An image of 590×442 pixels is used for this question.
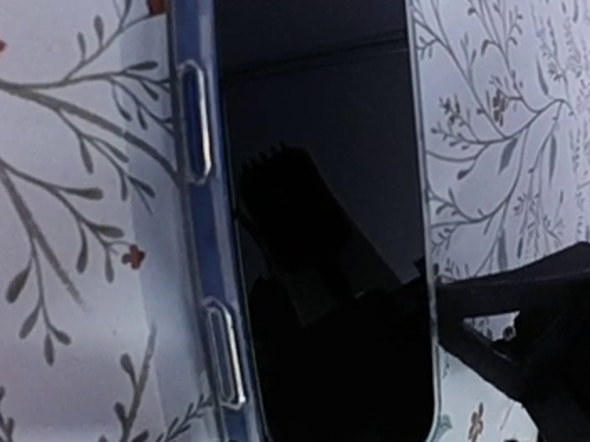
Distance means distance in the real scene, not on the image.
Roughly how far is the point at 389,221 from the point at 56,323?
8.2 cm

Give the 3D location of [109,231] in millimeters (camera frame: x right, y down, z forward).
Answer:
(-30, 2, 90)

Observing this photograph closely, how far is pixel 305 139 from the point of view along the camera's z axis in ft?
0.368

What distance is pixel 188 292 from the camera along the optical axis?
0.339 feet

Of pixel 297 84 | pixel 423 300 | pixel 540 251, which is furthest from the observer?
pixel 540 251

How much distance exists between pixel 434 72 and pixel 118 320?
5.06 inches

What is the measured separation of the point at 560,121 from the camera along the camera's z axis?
0.306 metres

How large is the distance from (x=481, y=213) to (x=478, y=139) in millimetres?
28

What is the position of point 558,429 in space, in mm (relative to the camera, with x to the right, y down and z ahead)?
(93, 77, 182)

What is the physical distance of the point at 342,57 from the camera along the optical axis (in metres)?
0.120

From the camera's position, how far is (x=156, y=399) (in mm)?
98

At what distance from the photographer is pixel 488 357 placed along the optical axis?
0.608 feet

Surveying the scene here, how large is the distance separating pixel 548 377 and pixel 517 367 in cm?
1.5

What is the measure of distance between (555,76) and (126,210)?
0.281 metres

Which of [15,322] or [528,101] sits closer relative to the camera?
[15,322]

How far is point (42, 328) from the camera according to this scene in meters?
0.081

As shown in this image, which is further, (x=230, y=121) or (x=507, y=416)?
(x=507, y=416)

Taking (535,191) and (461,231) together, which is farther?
(535,191)

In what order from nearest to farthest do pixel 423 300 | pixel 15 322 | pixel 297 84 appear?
pixel 15 322 → pixel 297 84 → pixel 423 300

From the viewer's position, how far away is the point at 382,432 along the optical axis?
136 mm

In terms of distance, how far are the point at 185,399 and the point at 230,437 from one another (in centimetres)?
1.1

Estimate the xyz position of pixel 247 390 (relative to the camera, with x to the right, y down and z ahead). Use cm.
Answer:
(-0.9, 3.1, 10.1)

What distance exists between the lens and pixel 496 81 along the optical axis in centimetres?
22.0
